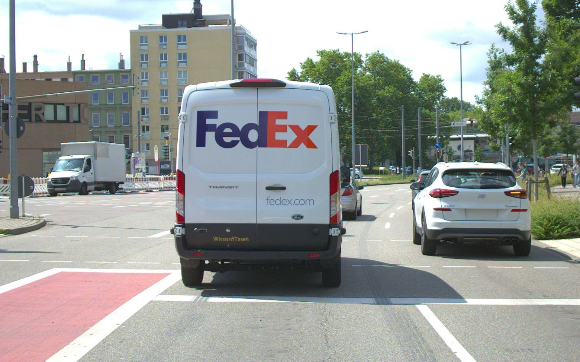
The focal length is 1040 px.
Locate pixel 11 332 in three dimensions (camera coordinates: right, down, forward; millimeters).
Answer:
(-2515, 1400, 9403)

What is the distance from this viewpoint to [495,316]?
34.7ft

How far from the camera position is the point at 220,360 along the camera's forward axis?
808 cm

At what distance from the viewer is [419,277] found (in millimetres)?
14246

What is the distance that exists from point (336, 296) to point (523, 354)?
402cm

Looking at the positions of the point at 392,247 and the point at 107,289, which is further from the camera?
the point at 392,247

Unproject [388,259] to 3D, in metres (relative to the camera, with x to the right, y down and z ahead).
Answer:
(1.66, 1.35, 17.07)

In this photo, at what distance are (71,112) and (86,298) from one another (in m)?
62.0

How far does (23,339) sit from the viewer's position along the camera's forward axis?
9060mm

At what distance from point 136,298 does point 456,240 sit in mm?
7693

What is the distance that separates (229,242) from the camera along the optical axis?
11773 mm

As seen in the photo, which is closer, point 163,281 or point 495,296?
point 495,296

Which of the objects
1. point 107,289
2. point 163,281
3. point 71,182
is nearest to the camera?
point 107,289

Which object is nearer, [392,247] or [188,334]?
[188,334]

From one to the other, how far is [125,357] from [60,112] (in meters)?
65.4

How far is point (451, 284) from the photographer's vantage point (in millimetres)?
13423

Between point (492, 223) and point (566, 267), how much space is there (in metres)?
1.53

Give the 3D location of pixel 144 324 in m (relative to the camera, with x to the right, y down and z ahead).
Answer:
(-1.38, 1.40, 9.89)

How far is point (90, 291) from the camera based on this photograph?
12303 mm

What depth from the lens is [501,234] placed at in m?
17.0

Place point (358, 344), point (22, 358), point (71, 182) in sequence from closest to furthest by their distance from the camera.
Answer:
point (22, 358) → point (358, 344) → point (71, 182)

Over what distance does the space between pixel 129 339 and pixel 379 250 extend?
10.5m

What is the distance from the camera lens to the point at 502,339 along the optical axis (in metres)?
9.18
